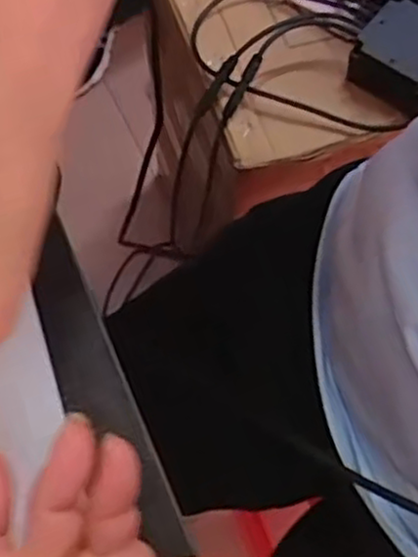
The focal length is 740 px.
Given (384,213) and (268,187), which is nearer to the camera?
(384,213)

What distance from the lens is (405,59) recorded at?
607mm

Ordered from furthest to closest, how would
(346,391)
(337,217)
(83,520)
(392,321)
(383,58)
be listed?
(383,58)
(337,217)
(346,391)
(392,321)
(83,520)

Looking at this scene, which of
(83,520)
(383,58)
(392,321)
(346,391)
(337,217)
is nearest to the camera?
(83,520)

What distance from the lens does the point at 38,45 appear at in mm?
190

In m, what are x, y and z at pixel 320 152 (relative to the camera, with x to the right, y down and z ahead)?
(0.097, -0.109, 0.628)

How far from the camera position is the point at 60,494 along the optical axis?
0.729ft

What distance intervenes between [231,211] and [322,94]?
5.32 inches

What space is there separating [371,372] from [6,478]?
202mm

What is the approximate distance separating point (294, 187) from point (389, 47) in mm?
149

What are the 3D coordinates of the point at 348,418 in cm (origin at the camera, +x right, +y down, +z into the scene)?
(7.5, 7.5, 40.2)

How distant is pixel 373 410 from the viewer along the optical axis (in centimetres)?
37.8

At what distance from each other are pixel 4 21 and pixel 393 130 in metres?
0.492

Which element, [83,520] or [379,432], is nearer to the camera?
[83,520]

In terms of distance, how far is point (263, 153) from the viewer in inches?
24.62

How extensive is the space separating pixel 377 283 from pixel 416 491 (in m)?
0.101

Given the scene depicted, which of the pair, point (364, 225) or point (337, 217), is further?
point (337, 217)

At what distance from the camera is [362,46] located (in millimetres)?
617

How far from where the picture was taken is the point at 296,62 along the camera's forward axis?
0.662 m

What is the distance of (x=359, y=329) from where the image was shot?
374 mm

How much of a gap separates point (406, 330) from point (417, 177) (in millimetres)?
87

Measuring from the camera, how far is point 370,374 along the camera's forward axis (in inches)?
14.66

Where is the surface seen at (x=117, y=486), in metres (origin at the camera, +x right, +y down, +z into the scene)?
(-0.027, 0.062, 0.229)
